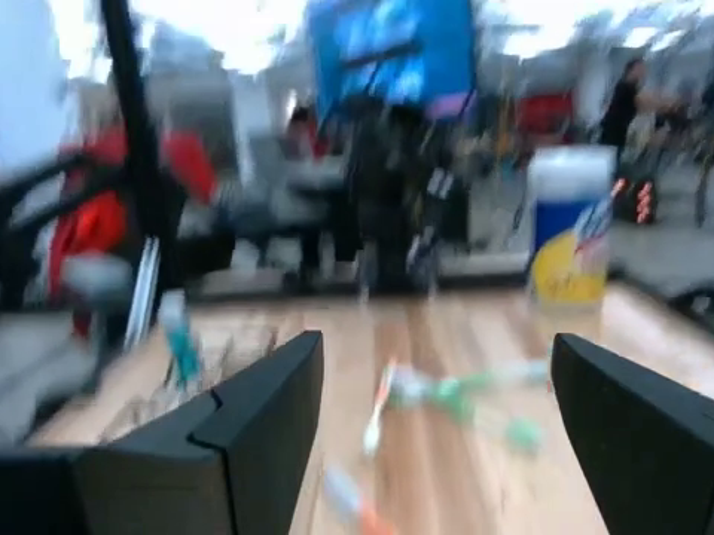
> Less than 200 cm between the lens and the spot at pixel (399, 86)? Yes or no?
Yes.
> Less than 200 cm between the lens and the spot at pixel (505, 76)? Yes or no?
No.
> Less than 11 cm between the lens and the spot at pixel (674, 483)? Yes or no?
Yes.
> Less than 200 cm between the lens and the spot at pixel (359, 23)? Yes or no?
Yes.
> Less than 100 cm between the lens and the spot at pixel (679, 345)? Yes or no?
Yes.
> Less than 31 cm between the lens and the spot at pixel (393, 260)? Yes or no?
No.
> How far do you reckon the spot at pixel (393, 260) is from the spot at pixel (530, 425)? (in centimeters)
39.3 cm.
